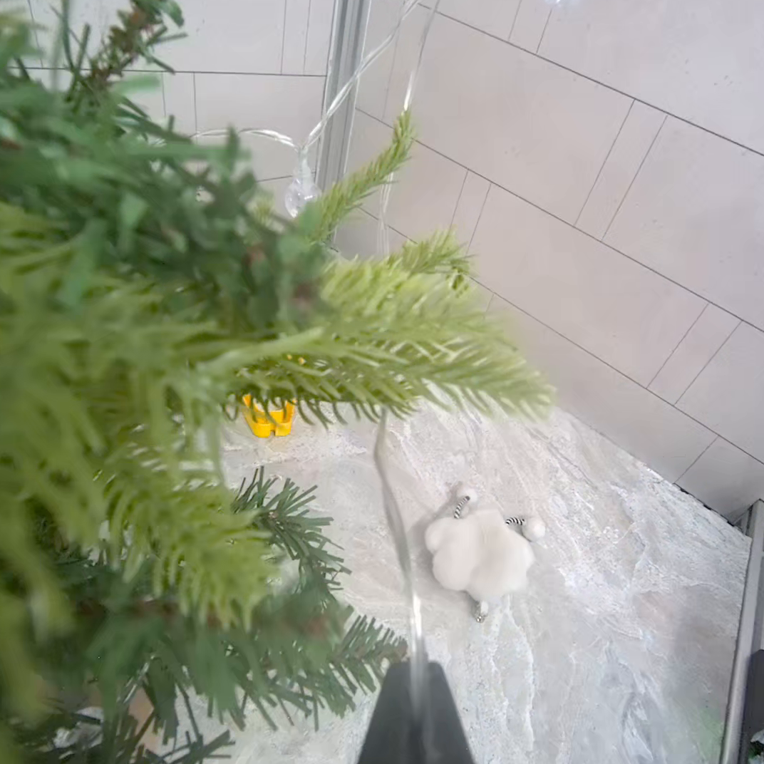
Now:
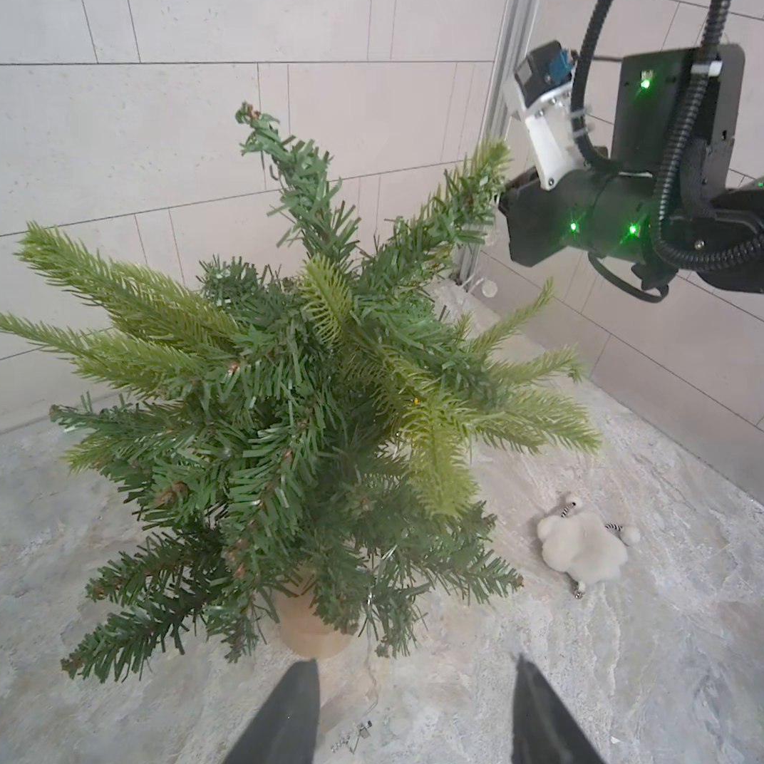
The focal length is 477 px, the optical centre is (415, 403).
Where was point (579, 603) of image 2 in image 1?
[481, 628]
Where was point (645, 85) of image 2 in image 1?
moved
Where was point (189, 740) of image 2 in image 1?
out of view
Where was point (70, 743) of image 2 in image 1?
out of view
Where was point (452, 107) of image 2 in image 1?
out of view
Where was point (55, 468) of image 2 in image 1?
out of view
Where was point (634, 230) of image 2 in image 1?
moved
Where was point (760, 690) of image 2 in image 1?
[686, 697]
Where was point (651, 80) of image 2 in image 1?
moved
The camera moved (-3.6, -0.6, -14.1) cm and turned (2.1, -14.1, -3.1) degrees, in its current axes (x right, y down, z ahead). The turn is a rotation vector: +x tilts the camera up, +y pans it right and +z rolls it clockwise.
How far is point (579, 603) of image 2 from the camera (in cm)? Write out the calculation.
Same point in image 1: (481, 628)
Lens distortion: small, but non-square pixels can throw off triangulation
Estimated depth ~ 49.3 cm
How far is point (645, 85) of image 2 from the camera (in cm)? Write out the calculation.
Same point in image 1: it moved, so can't triangulate
Estimated depth ~ 30.8 cm
